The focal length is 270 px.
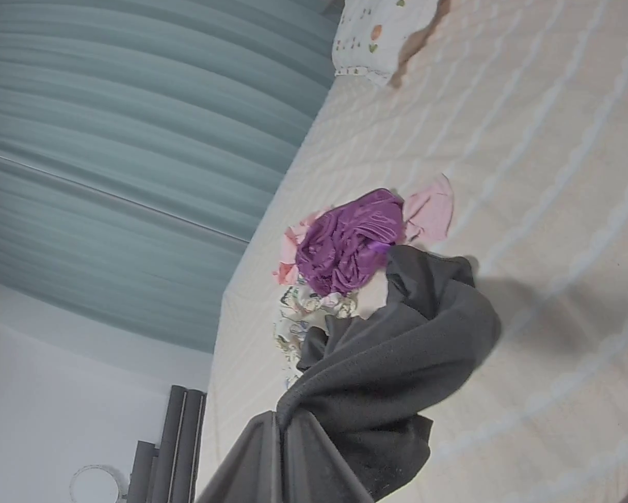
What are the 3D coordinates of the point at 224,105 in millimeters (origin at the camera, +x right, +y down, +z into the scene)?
(-498, -865, 1408)

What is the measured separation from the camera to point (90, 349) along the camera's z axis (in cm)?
200.7

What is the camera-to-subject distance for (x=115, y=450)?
1727 mm

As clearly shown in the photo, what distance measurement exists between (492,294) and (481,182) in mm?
153

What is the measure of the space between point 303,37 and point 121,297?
101.19 inches

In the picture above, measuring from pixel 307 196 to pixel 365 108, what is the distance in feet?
1.135

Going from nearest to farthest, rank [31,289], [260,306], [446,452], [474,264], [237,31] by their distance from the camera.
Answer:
[446,452], [474,264], [260,306], [237,31], [31,289]

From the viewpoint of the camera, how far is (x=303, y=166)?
112.2 centimetres

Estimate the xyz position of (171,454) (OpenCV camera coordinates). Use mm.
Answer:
(-1248, 1837, 1792)

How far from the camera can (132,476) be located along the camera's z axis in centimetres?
148.7

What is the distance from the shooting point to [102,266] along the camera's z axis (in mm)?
1890

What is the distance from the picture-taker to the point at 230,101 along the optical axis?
1.404 m

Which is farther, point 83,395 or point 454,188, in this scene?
point 83,395

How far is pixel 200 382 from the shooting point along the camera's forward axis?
2.485 metres

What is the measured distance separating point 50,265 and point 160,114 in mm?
1833

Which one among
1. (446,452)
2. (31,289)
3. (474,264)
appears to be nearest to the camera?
(446,452)

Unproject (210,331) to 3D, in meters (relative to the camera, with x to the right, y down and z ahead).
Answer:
(-1.082, 0.846, 2.608)

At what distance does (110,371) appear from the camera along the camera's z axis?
2.074 metres

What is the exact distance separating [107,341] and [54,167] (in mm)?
1824

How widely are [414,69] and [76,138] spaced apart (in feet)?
6.342

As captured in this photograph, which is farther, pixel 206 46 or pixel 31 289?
pixel 31 289

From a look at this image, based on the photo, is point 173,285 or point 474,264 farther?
point 173,285

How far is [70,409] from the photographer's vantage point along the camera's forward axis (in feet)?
5.617
